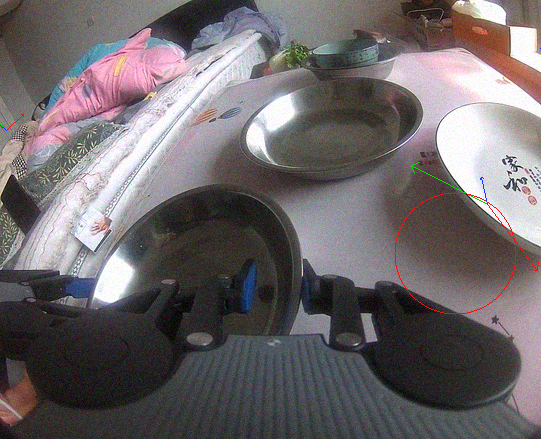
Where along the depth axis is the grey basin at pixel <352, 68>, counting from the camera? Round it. Approximately 30 centimeters.
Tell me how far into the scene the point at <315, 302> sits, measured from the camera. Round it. Approximately 9 centimeters.
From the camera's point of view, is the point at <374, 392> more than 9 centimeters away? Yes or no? No.
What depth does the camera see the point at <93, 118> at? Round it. Approximately 68 centimeters.
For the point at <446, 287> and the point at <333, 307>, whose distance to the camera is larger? The point at <446, 287>.
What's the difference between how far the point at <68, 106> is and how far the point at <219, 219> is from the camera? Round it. Approximately 41 centimeters.
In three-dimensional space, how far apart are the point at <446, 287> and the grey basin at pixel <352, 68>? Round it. Approximately 30 centimeters.
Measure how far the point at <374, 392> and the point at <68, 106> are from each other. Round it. Approximately 100 centimeters.
